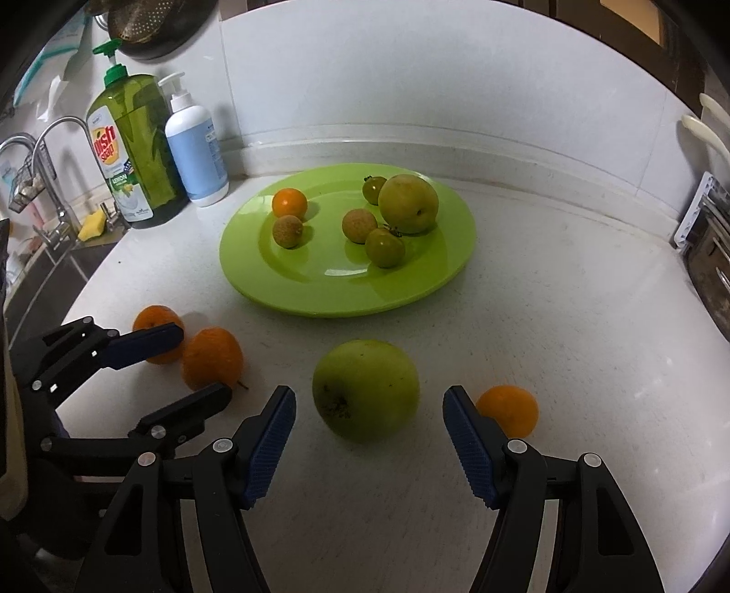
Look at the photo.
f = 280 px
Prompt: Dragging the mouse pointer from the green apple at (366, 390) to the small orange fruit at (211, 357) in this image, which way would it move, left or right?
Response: left

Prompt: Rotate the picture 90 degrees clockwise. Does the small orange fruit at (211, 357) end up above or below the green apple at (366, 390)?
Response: above

